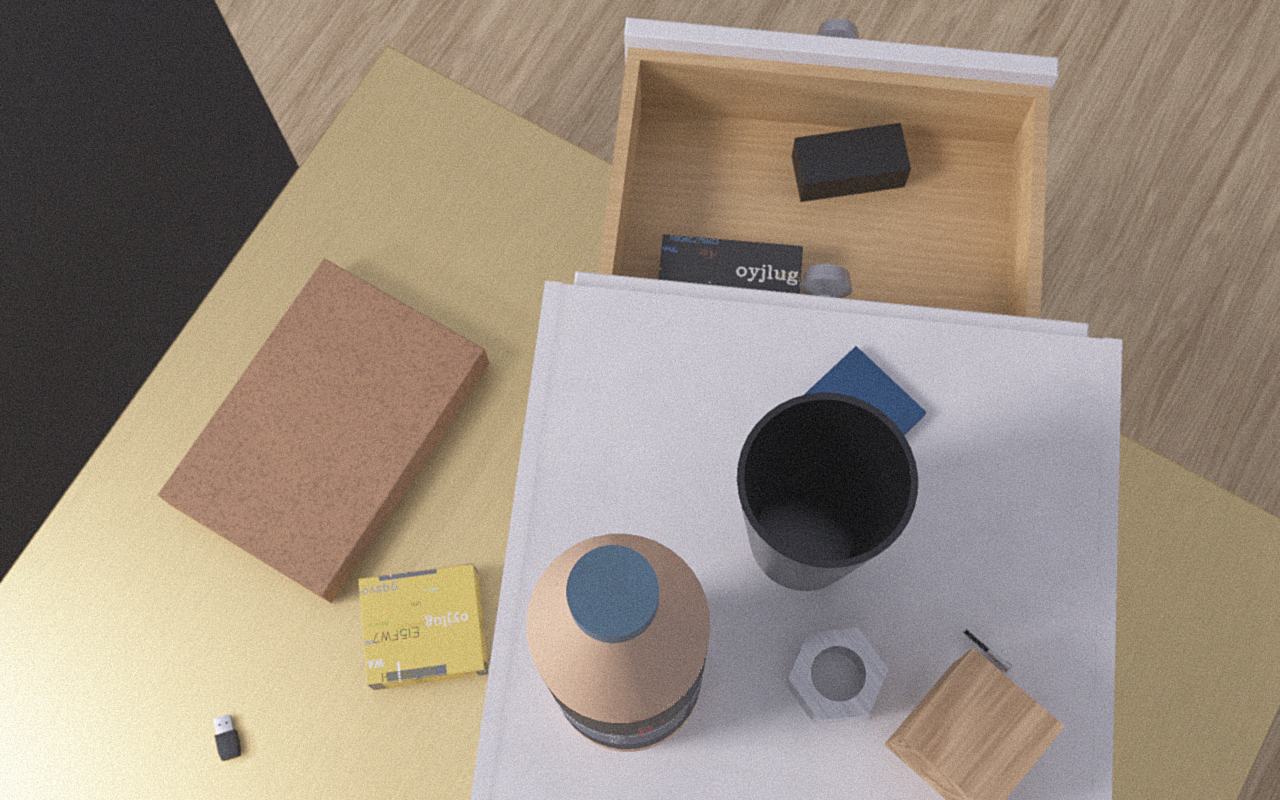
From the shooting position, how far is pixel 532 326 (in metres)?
1.223

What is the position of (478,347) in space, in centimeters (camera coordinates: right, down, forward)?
(-12.5, -4.1, 118.1)

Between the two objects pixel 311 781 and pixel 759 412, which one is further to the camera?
pixel 311 781

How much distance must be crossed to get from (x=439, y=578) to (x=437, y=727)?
109mm

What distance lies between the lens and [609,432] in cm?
73.1

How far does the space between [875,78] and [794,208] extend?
9.4cm

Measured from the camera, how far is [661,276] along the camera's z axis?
0.908m

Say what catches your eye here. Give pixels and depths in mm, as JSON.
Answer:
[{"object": "box", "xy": [422, 627], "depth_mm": 1123}]

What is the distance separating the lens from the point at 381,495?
114.7 cm

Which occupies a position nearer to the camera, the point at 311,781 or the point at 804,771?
the point at 804,771

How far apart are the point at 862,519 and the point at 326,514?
563mm

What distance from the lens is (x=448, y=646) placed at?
3.670 feet

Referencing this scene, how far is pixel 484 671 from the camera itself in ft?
3.682

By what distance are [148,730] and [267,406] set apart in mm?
255

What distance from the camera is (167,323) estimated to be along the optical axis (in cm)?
170.7

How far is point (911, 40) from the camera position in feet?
7.701

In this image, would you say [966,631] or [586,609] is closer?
[586,609]

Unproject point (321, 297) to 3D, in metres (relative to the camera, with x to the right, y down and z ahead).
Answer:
(-0.249, -0.080, 1.196)
